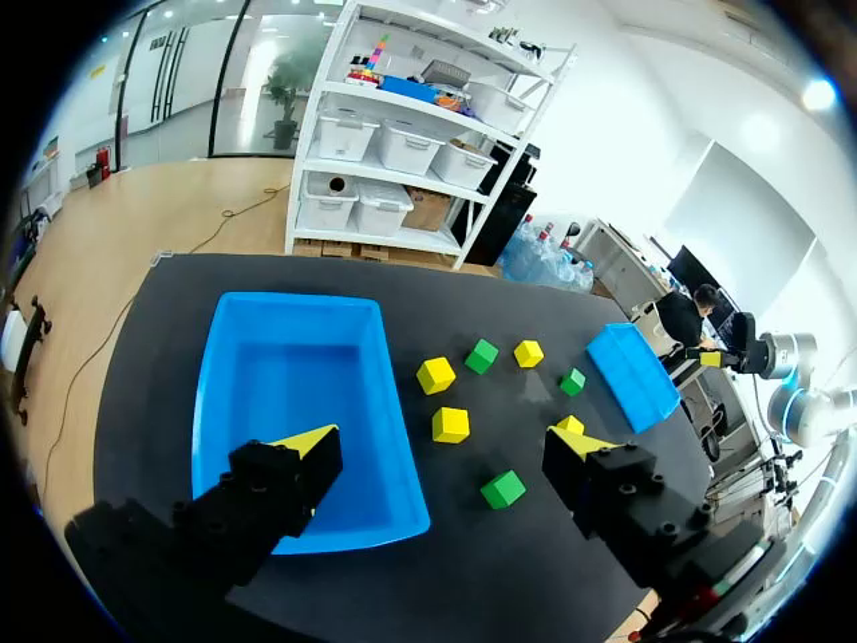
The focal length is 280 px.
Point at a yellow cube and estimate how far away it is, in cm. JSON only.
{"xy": [435, 374], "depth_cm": 31.6}
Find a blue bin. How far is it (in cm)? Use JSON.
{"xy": [644, 389], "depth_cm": 41.5}
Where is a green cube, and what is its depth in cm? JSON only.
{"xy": [504, 489], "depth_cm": 24.8}
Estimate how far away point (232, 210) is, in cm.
137.0
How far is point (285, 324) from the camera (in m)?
0.267
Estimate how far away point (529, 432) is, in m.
0.346
